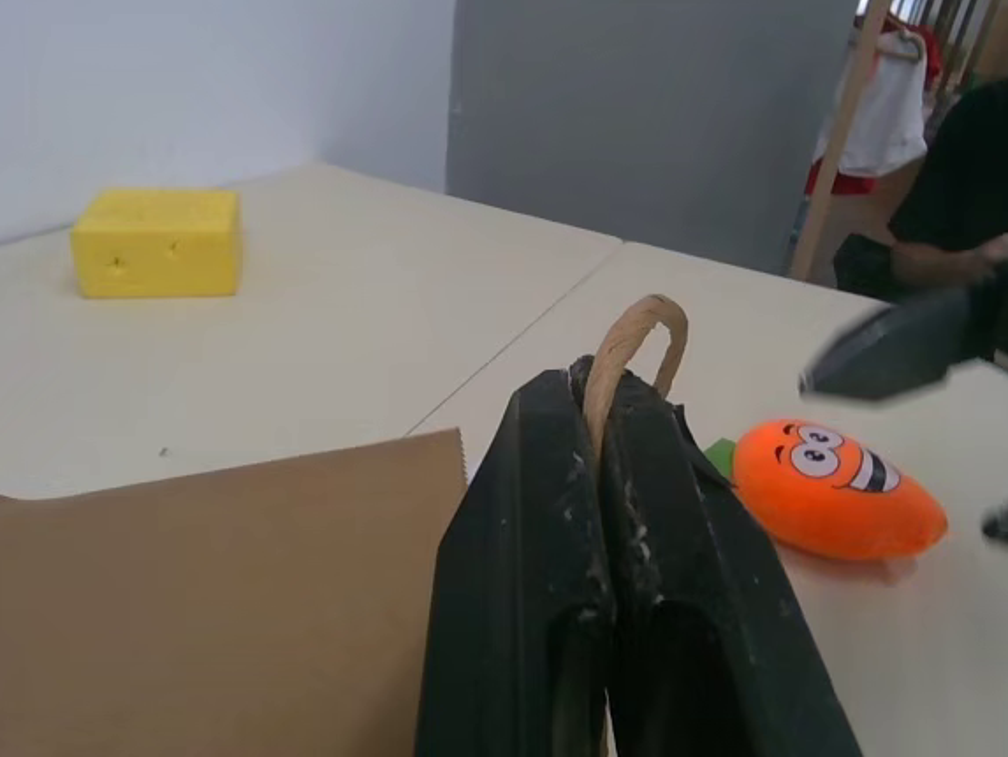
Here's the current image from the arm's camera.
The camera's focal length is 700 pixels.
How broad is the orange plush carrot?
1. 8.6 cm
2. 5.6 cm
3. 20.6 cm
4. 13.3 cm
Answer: 2
